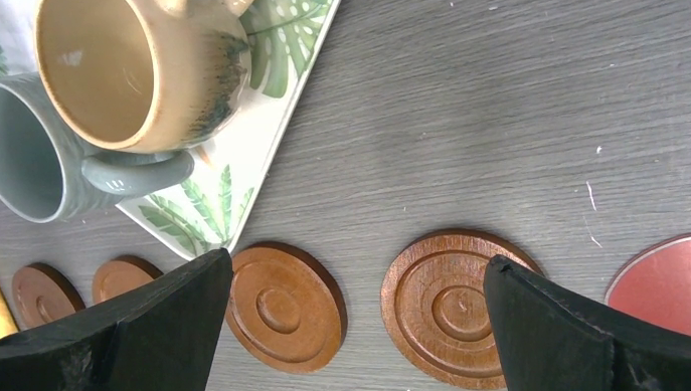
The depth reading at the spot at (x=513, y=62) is 8.8 inches.
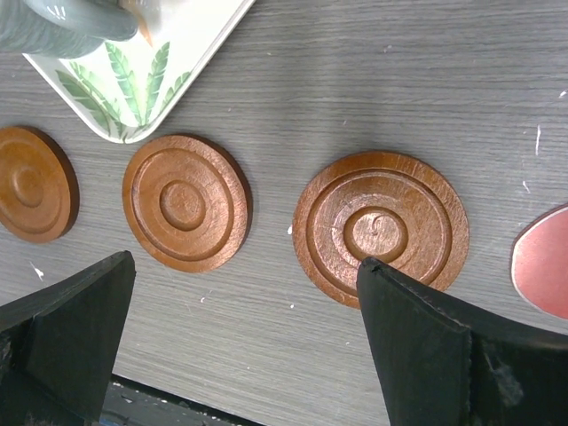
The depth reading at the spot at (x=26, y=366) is 2.9 inches.
